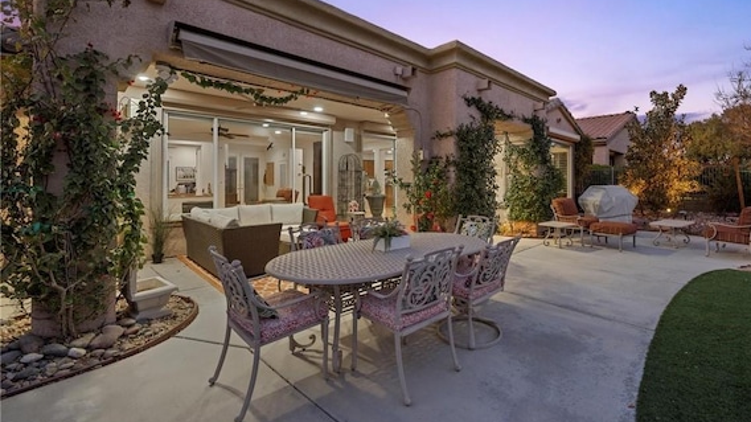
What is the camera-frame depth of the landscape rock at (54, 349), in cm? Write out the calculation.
Edges: (42, 348), (68, 351)
True size across the view ≈ 24.0 cm
Size in the image = sqrt((68 - 42)^2 + (351 - 348)^2) = 26 px
Focal length ≈ 340 px
Depth = focal length * true size / size in the image = 340 * 24.0 / 26 = 313.8 cm
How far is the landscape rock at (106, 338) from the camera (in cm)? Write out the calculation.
Edges: (118, 325), (95, 348)
True size across the view ≈ 32.5 cm
Size in the image = sqrt((118 - 95)^2 + (348 - 325)^2) = 33 px
Depth = focal length * true size / size in the image = 340 * 32.5 / 33 = 334.8 cm
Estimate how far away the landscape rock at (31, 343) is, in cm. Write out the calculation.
Edges: (18, 342), (44, 342)
True size across the view ≈ 23.8 cm
Size in the image = 44 - 18 = 26 px
Depth = focal length * true size / size in the image = 340 * 23.8 / 26 = 311.2 cm
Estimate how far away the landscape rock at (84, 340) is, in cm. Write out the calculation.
Edges: (70, 346), (95, 333)
True size across the view ≈ 27.4 cm
Size in the image = sqrt((95 - 70)^2 + (346 - 333)^2) = 28 px
Depth = focal length * true size / size in the image = 340 * 27.4 / 28 = 332.7 cm
